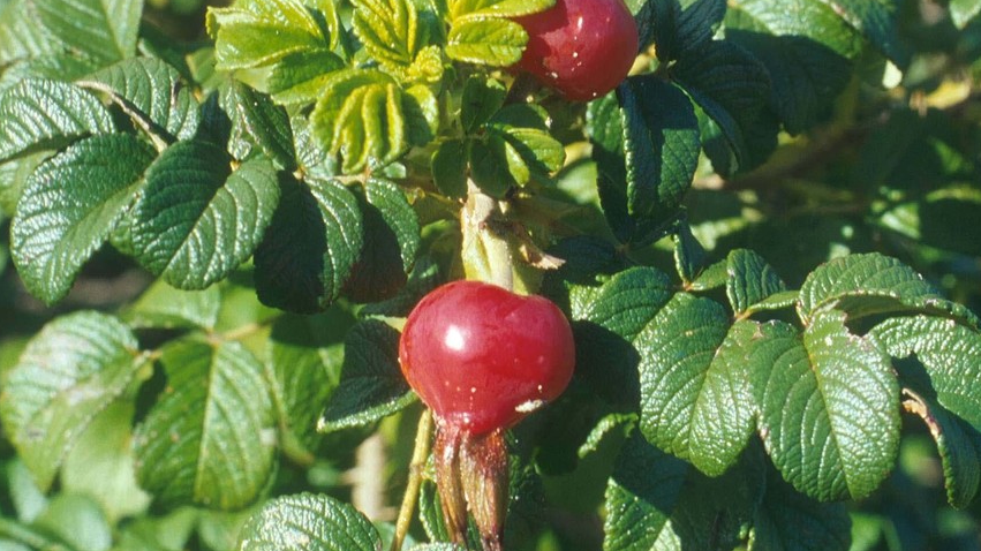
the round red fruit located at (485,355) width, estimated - 24 mm
